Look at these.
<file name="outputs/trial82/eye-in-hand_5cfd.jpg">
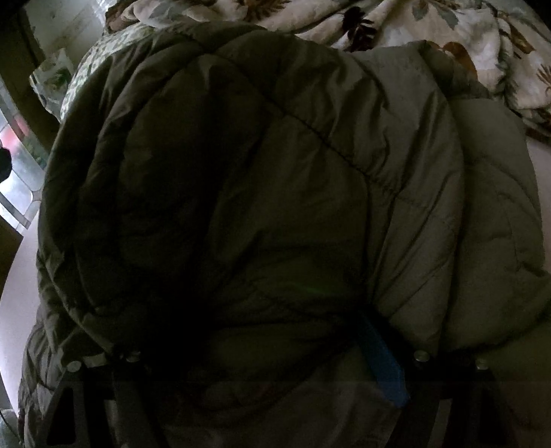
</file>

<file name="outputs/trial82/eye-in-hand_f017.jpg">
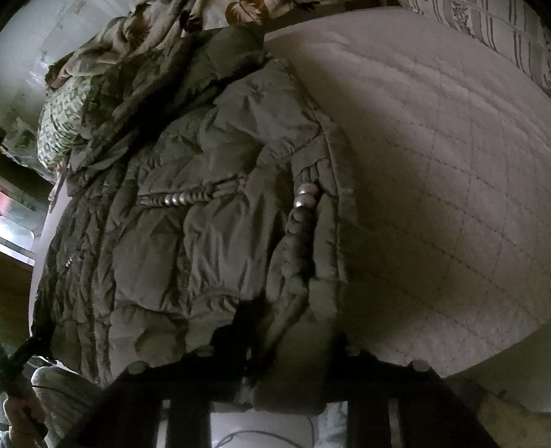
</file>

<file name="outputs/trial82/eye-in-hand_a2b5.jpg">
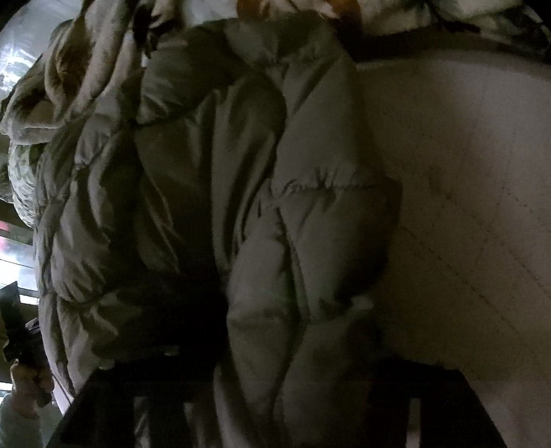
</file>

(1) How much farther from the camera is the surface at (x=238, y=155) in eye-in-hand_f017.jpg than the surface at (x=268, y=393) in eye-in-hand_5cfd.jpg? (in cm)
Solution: 8.4 centimetres.
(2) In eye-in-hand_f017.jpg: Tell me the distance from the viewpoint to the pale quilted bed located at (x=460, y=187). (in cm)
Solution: 12.4 centimetres.
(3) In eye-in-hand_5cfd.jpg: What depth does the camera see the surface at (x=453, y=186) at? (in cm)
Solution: 8.2 centimetres.
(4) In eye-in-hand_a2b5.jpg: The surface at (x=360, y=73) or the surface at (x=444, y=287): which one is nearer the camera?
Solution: The surface at (x=444, y=287).
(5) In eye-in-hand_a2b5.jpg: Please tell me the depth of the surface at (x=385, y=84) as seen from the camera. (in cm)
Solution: 15.9 centimetres.
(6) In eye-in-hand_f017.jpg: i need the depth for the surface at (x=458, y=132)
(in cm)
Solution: 14.0 centimetres.
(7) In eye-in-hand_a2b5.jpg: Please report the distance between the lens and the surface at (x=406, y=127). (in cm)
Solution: 13.8 centimetres.
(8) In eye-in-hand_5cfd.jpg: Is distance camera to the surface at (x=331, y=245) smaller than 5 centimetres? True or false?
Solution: False.
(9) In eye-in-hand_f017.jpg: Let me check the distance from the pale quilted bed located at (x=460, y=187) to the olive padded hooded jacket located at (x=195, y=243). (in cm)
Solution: 18.3 centimetres.
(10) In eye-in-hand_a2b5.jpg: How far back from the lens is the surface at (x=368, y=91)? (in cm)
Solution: 16.5 centimetres.
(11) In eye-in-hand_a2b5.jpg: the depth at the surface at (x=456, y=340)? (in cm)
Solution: 8.4 centimetres.
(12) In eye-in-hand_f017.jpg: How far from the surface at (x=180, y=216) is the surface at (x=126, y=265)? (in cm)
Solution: 6.4 centimetres.
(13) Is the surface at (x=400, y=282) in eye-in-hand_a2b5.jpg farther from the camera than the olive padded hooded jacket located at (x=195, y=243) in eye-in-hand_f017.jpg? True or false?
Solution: False.
